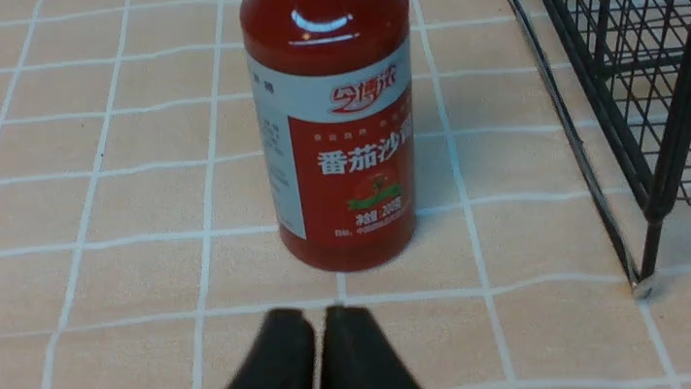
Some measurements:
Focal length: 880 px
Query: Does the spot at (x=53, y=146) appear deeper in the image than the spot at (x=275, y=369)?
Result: yes
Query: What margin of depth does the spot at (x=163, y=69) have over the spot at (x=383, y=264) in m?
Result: The spot at (x=163, y=69) sits deeper in the scene than the spot at (x=383, y=264), by 0.094 meters.
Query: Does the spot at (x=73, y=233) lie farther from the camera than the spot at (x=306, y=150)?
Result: yes
